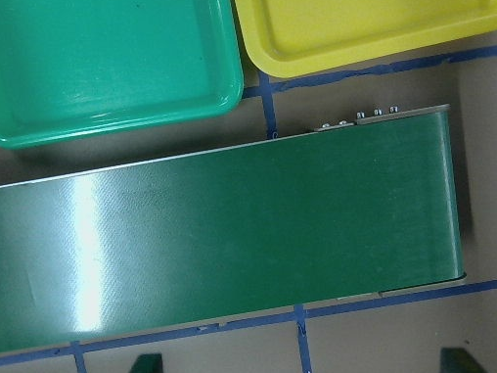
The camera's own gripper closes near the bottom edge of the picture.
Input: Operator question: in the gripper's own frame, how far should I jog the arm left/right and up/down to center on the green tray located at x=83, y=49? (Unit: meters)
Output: 0.187 m left, then 0.167 m up
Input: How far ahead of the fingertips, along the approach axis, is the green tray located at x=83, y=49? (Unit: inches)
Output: roughly 11.6 in
